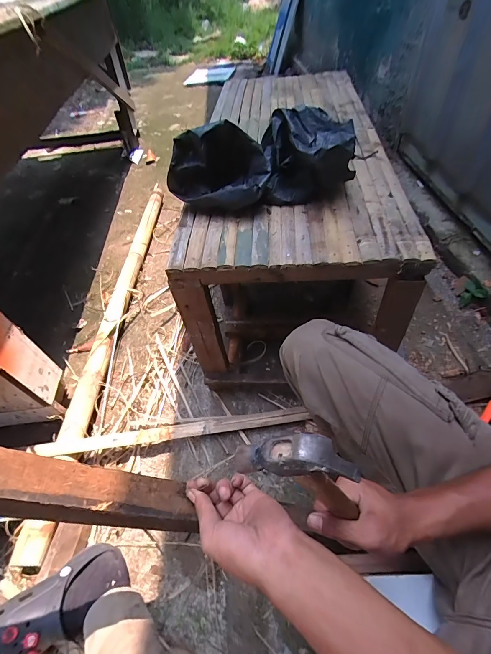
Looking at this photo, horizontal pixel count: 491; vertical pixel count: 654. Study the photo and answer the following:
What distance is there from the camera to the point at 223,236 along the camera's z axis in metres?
0.595

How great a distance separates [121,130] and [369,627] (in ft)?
7.411

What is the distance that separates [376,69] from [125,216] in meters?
1.329

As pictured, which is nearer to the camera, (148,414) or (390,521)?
(390,521)

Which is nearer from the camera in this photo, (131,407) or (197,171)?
(197,171)

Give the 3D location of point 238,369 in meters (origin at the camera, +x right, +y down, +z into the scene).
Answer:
(-0.019, 0.113, 0.842)

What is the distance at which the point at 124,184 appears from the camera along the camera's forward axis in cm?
172.7

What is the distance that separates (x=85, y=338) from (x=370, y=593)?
40.38 inches

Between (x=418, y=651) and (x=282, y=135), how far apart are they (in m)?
0.699

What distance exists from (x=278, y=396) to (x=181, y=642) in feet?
1.704

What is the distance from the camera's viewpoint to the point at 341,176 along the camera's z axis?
60.3cm

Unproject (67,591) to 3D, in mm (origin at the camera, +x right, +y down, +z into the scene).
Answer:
(-310, 462, 551)

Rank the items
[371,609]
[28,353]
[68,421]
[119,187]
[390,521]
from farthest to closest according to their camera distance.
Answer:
[119,187], [68,421], [28,353], [390,521], [371,609]

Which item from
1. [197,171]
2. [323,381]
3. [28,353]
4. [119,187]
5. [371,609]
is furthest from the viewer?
[119,187]

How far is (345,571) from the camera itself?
0.273 m

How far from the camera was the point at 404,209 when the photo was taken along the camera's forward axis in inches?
23.94

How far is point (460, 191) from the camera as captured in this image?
110.0cm

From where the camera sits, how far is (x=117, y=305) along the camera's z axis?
1.075 m

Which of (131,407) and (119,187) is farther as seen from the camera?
(119,187)

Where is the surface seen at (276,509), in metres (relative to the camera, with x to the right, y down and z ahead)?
(0.031, 0.183, 0.317)

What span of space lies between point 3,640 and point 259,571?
1.766ft

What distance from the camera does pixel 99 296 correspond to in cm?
117.2

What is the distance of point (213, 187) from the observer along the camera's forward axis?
0.629 meters
